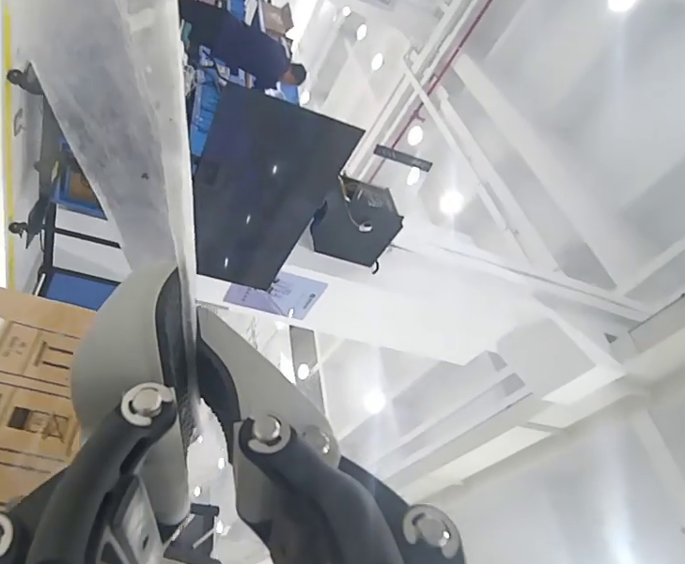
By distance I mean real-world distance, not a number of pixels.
Measure how far point column 505, row 342 and point column 450, row 88 are from each other. Tell me briefly.
Answer: Estimated: 9.1 feet.
Measure how far point column 560, row 93 and point column 17, row 257 are from each other. Tell me briefly.
Answer: Estimated: 16.3 feet.
Measure how far point column 510, row 134 and point column 684, row 154 are from each other. Tell me briefly.
Answer: Estimated: 4.5 feet.
Which sits in front relative to the camera, point column 450, row 88 or point column 684, row 154? Tell me briefly.
Answer: Point column 684, row 154, I think.
Point column 369, row 294 is how far from the camera? Tell me briefly.
Answer: 14.7 feet or so.
